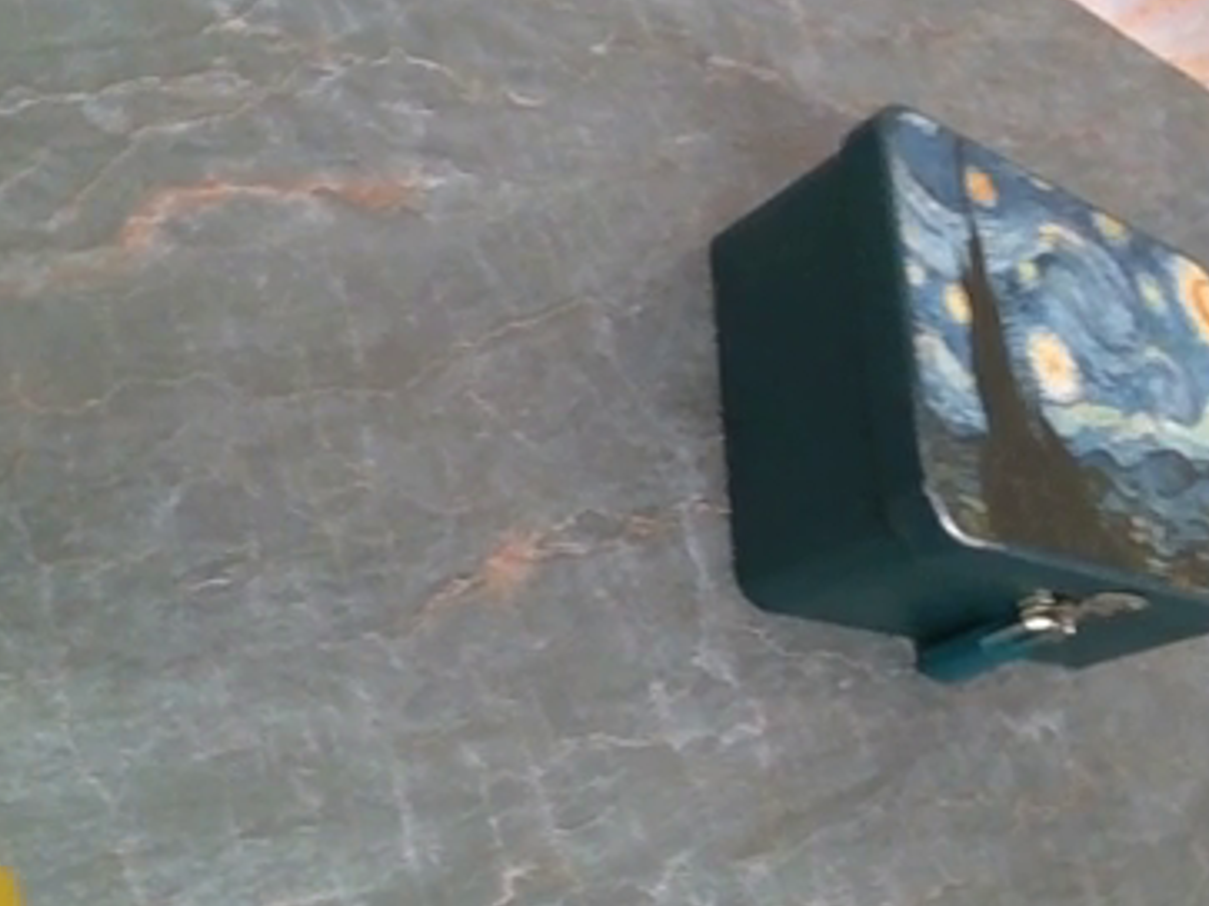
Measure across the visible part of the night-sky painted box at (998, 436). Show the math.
True span ≈ 15.0 cm
Endpoints: (967, 141), (1021, 654)
Span in pixels = √((1021 − 967)² + (654 − 141)²) = 516 px
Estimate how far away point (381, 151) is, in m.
0.338
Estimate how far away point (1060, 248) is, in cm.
39.2
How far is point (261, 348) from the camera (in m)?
0.296
